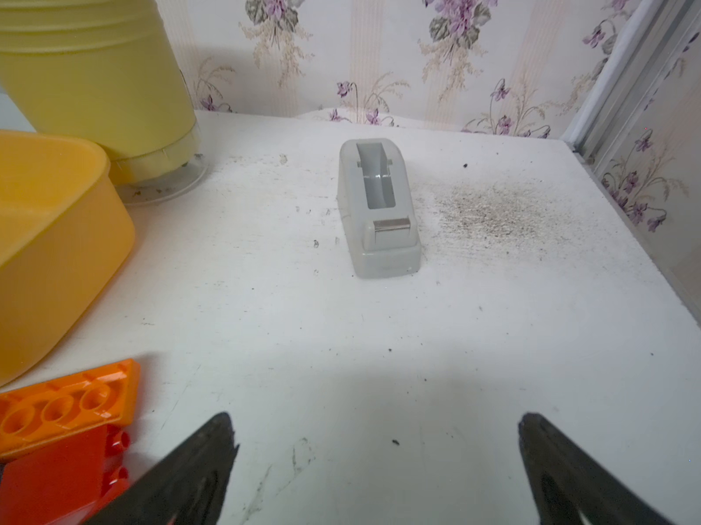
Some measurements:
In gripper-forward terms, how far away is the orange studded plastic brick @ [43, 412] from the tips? 3.9 centimetres forward.
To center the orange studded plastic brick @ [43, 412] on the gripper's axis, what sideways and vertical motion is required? The sideways and vertical offset from the gripper's axis to the orange studded plastic brick @ [43, 412] is 16.3 centimetres left and 4.2 centimetres down.
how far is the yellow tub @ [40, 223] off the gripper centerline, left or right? 17.3 centimetres left to line up with the yellow tub @ [40, 223].
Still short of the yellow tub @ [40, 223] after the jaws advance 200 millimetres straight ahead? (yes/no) no
